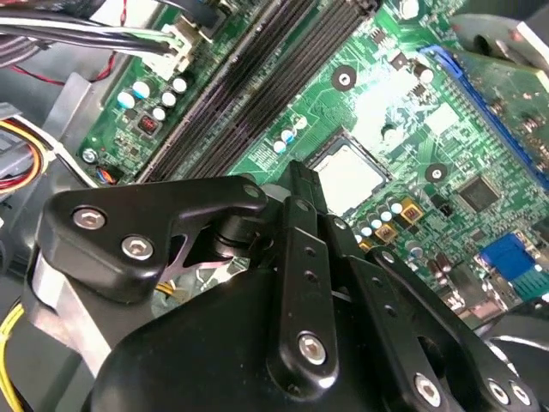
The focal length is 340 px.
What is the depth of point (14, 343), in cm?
20.0
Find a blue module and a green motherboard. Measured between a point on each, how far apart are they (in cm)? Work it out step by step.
Blue module: at (506, 255), depth ≈ 20.1 cm
Green motherboard: at (425, 182), depth ≈ 19.2 cm
Difference across the image ≈ 6.8 cm
Depth difference = 20.1 − 19.2 = 0.9 cm
Total distance = √(difference across the image² + depth difference²) = √(6.8² + 0.9²) = 6.9 cm
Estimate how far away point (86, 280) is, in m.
0.07
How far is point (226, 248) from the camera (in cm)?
11.1
